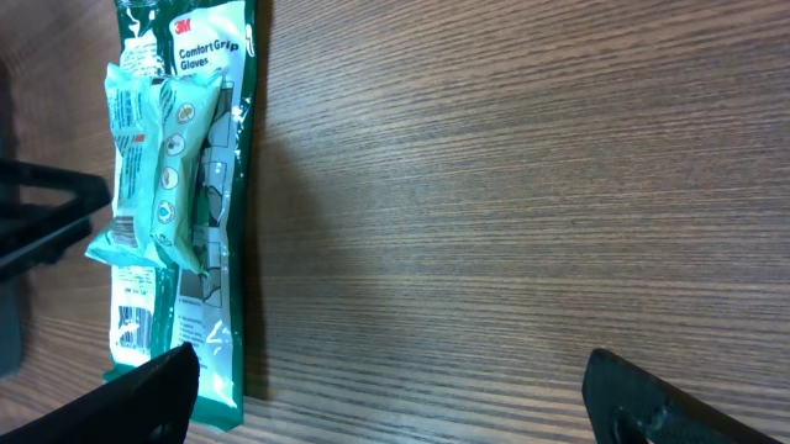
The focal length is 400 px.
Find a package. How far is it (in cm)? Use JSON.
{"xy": [161, 106], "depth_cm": 23.0}
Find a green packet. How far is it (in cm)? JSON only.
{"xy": [188, 37], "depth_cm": 24.6}
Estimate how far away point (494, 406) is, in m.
0.179
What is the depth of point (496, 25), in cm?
17.5
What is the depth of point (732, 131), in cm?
13.8
